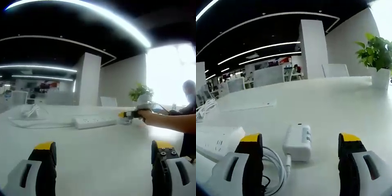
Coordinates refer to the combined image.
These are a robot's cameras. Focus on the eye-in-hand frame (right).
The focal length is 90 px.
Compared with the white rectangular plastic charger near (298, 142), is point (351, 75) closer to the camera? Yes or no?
No
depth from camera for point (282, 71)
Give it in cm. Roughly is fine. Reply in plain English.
Measured from the camera, point (282, 71) is 103 cm away.
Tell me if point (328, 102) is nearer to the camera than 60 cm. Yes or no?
Yes
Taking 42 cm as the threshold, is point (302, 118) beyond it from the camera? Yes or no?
No
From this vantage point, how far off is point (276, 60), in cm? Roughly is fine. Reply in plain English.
The range from the camera to point (276, 60) is 402 cm.
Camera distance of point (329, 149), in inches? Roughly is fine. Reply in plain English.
The camera is separated from point (329, 149) by 5 in.
